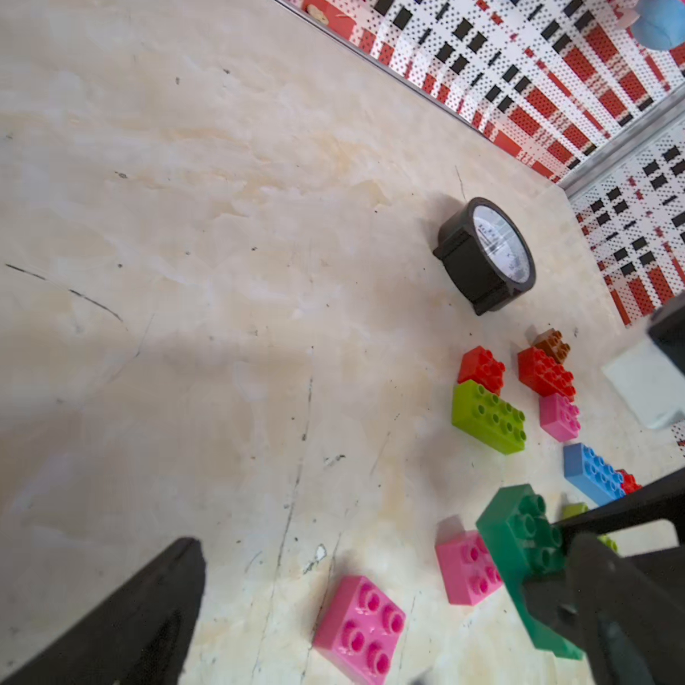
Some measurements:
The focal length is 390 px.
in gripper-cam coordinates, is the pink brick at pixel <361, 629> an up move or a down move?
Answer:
Down.
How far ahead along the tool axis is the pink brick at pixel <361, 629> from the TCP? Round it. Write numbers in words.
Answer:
Four centimetres.
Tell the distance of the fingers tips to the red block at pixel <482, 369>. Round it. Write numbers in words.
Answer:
Twenty-three centimetres.
